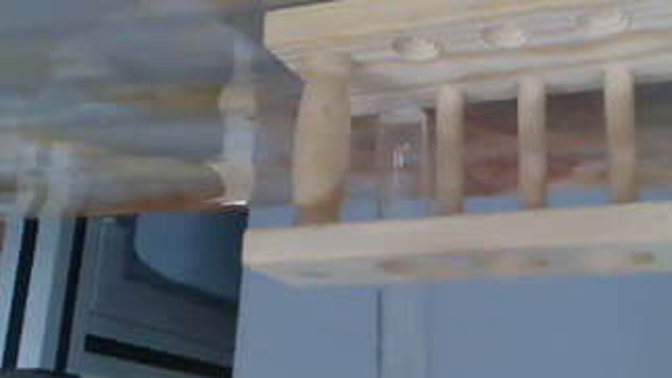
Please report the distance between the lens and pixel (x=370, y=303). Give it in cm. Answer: The depth is 66.3 cm.
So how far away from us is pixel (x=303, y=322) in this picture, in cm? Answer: Around 67.8 cm.
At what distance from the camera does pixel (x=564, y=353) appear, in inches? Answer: 24.3 in or so.
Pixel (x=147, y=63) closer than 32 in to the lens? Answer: Yes
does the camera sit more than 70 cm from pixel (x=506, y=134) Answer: No
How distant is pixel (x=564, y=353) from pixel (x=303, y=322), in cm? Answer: Straight line: 18.5 cm.
